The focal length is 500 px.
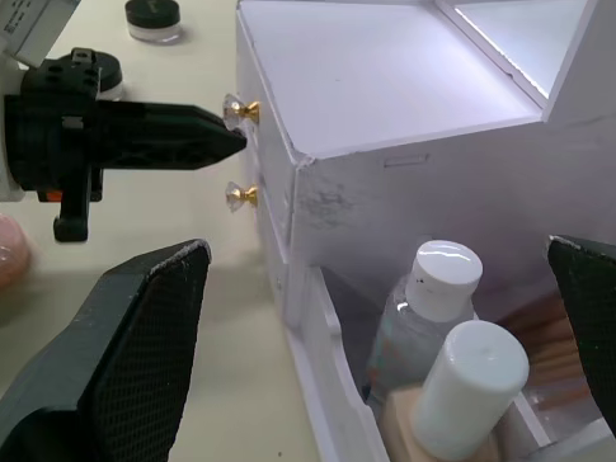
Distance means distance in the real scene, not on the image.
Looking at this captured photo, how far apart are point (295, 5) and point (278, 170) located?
0.441 feet

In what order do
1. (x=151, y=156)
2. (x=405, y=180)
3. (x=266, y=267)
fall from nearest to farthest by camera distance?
1. (x=405, y=180)
2. (x=151, y=156)
3. (x=266, y=267)

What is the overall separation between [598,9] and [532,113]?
0.175 ft

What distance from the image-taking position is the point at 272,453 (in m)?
0.231

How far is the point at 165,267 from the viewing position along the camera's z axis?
82 mm

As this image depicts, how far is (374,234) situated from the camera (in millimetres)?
221

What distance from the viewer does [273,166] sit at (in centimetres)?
22.9

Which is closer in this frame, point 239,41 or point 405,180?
point 405,180

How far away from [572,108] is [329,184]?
0.109m

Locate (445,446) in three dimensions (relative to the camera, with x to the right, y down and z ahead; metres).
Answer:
(0.042, 0.066, 0.152)

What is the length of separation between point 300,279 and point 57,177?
4.74 inches

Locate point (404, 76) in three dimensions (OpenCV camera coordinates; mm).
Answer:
(48, -76, 240)

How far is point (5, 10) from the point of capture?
185 mm

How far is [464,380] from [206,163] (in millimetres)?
175

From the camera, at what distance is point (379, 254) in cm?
23.0

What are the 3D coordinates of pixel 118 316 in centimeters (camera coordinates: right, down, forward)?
(-2.5, 1.1, 6.8)

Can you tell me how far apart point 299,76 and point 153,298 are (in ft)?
0.589

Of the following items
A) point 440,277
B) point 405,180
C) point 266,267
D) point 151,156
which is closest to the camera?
point 440,277

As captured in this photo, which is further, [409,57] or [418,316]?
[409,57]

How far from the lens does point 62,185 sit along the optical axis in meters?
0.235

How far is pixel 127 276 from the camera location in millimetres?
76

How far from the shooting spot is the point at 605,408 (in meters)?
0.081

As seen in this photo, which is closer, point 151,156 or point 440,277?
point 440,277
